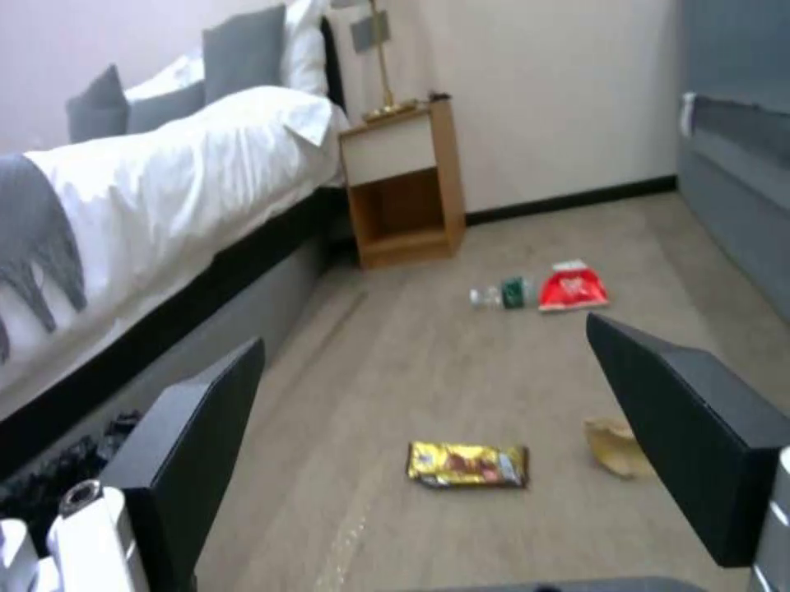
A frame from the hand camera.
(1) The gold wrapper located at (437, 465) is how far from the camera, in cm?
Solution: ~69.3 cm
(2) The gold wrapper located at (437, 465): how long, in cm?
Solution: ~20.0 cm
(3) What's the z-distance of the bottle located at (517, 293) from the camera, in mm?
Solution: ~1093 mm
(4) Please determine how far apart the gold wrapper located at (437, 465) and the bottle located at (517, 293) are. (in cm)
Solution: ~52.4 cm
